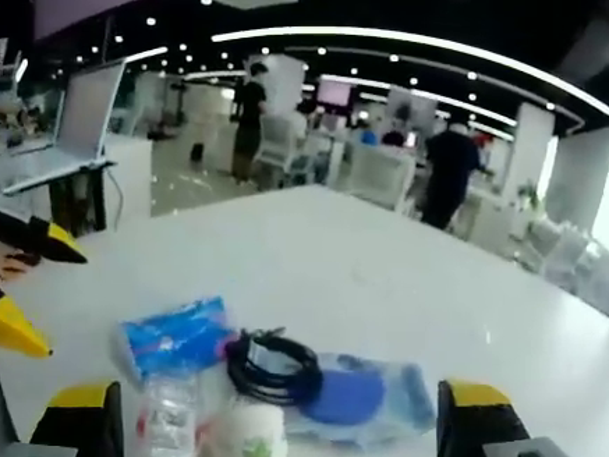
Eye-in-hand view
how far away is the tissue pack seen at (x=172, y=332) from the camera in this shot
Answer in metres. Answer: 0.29 metres
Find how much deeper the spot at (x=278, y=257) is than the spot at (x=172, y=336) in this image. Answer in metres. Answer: 0.30 metres
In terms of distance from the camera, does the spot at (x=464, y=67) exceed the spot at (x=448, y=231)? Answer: Yes
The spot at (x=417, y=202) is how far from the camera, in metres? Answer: 2.66 metres
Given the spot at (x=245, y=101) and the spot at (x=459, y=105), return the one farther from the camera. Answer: The spot at (x=459, y=105)
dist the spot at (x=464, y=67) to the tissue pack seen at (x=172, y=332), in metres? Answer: 5.53 metres
